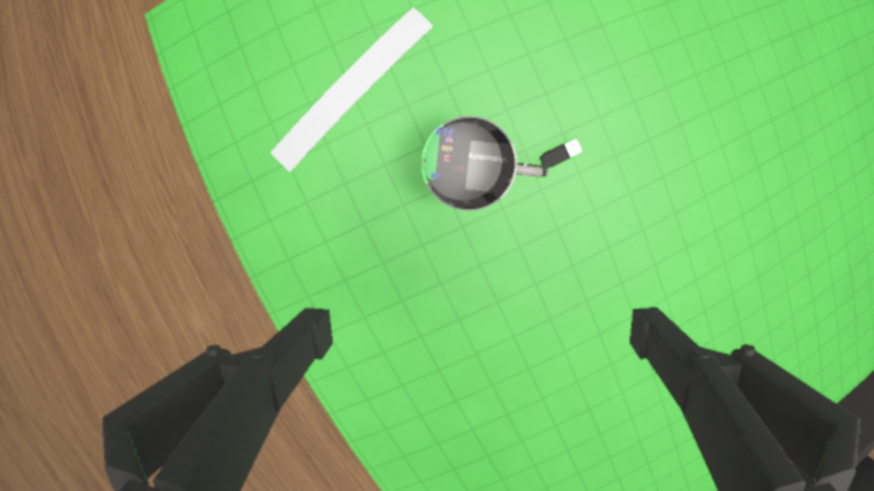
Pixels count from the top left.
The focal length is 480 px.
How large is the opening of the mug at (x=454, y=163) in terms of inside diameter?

6.9 cm.

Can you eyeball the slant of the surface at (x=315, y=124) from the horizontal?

0 degrees.

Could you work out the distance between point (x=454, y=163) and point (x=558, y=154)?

9.3 cm.

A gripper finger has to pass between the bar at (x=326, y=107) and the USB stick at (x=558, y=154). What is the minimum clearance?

15.1 cm.

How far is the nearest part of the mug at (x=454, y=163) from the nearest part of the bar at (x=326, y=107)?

7.0 cm.

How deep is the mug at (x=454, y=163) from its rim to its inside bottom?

5.9 cm.

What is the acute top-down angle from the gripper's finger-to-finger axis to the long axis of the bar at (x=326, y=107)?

45 degrees.

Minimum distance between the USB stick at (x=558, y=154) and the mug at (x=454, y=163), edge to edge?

1.5 cm.

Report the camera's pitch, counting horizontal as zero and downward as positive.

78 degrees.

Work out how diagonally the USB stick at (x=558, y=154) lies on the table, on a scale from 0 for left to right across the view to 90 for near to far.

26 degrees.

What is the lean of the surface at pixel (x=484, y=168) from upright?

90 degrees.

